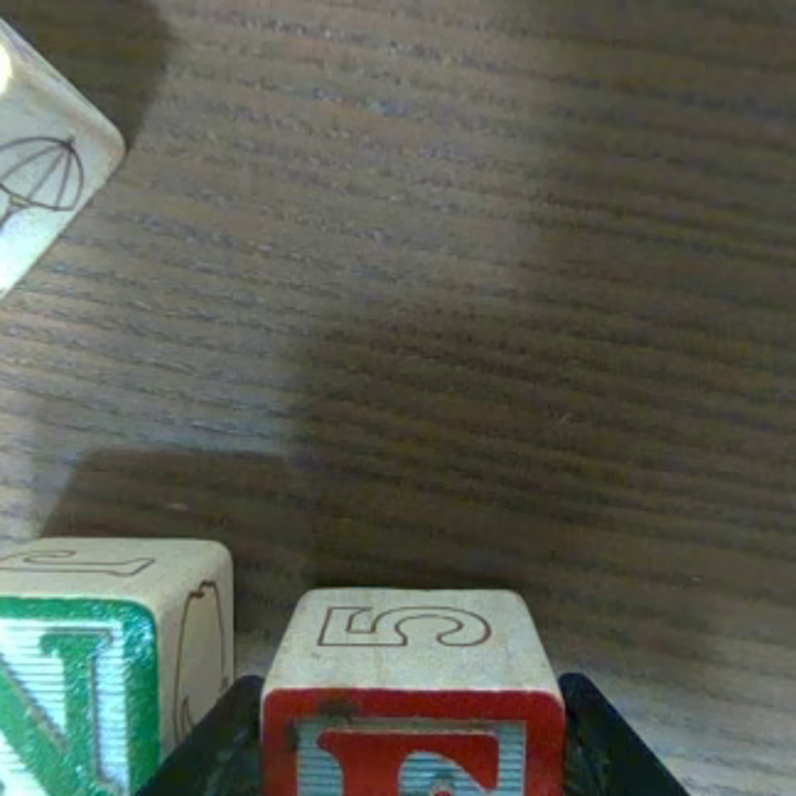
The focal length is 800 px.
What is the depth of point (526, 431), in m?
0.109
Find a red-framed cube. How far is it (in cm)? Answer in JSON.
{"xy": [416, 708], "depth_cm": 7.5}
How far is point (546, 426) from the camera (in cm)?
10.8
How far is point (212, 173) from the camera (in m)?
0.108
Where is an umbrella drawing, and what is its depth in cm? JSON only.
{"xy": [33, 168], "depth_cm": 9.3}
